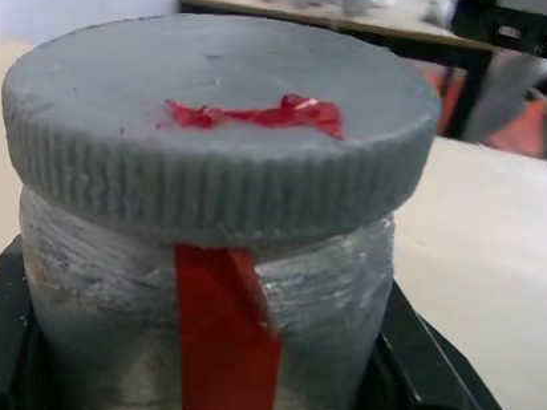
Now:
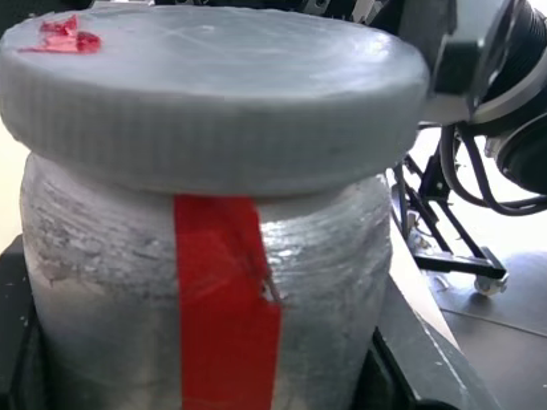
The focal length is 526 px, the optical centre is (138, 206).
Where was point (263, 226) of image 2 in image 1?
moved
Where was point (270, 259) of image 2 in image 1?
moved
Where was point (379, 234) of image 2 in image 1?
on the gripper
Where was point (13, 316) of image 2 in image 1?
on the gripper
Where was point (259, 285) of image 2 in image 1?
moved
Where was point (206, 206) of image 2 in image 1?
moved
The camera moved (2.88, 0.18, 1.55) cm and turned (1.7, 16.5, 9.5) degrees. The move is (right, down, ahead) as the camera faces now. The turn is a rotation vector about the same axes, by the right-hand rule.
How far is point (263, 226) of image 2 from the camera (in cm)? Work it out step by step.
In image 1: it moved, so can't triangulate
Depth ≈ 5.5 cm
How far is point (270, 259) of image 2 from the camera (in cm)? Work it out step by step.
In image 1: it moved, so can't triangulate
Depth ≈ 5.5 cm
